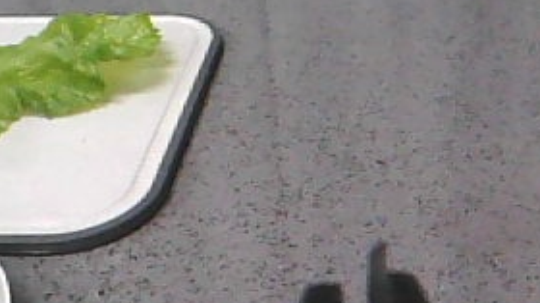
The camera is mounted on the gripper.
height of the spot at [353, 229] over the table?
It's 0 mm up.

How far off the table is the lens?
The camera is at 265 mm.

